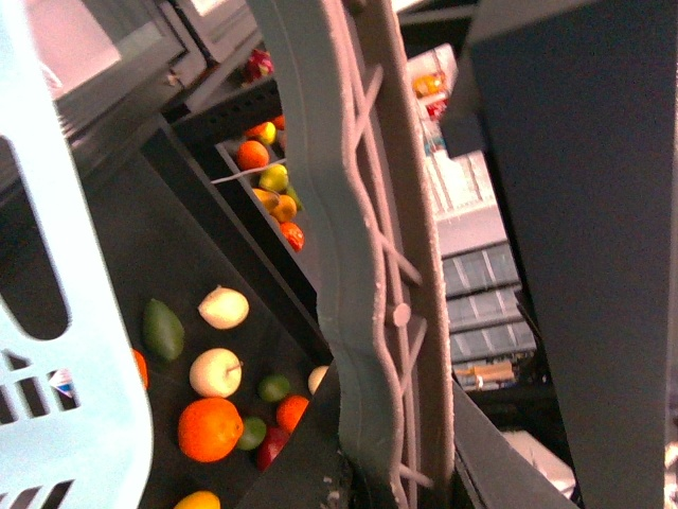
How far is the surface at (377, 148) from the surface at (357, 419) in cm? Just the number.
4.1
Let me know the depth of the surface at (663, 198). [cm] Just the number.
27.2
The surface at (391, 214) or the surface at (73, 493), which one's closer?
surface at (391, 214)
Which lies at a shorter distance from the camera: the surface at (86, 466) or the surface at (357, 419)?
surface at (357, 419)
What is the distance between the camera and the surface at (377, 148) in cm? Just the number.
6.3
